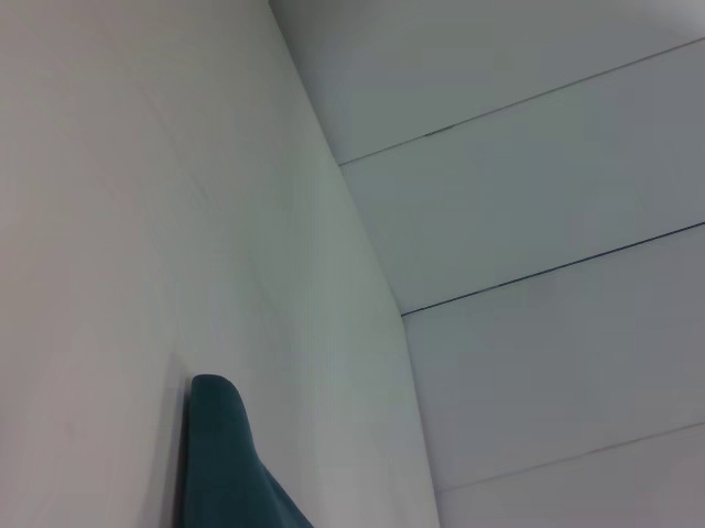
point (x=622, y=197) vs point (x=394, y=44) nearer: Point (x=394, y=44)
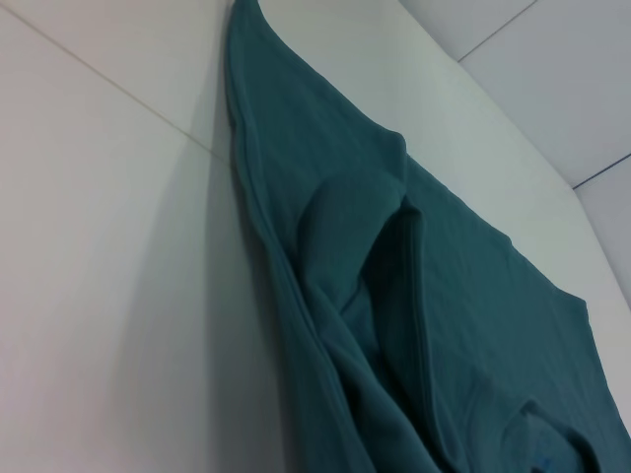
the table located at (x=100, y=247) vs the shirt located at (x=394, y=297) nearer: The table
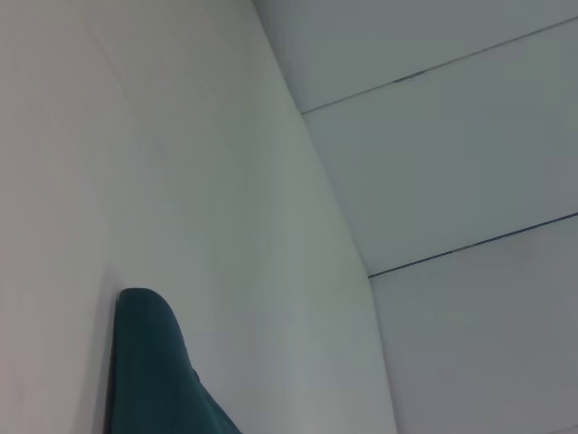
point (x=235, y=374) vs the pale panelled wall located at (x=529, y=106) nearer: Point (x=235, y=374)
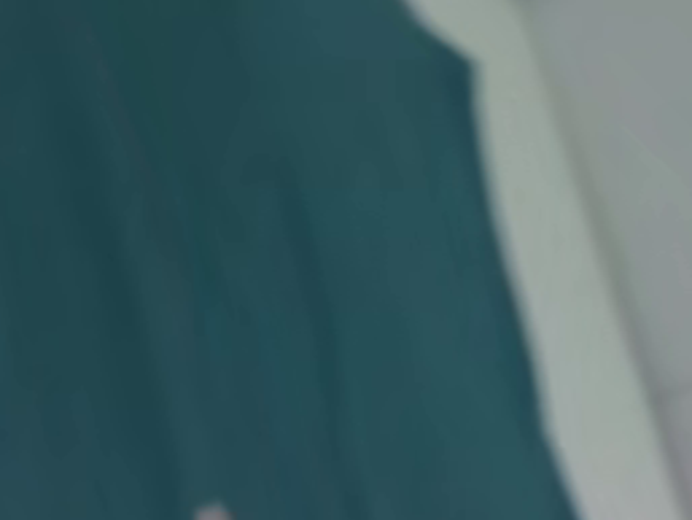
point (x=211, y=443) vs point (x=82, y=453) nearer: Point (x=82, y=453)
